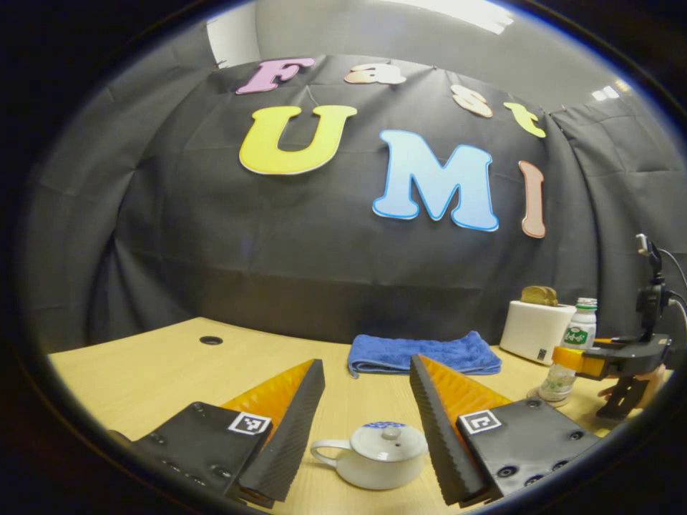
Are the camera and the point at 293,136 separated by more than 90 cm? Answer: no
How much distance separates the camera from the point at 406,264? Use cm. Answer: 56.1 cm
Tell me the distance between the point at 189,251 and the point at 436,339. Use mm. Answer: 755 mm
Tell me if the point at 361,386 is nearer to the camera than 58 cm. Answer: yes
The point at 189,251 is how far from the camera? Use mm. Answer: 561 mm
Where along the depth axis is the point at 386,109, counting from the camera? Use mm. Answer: 623 mm
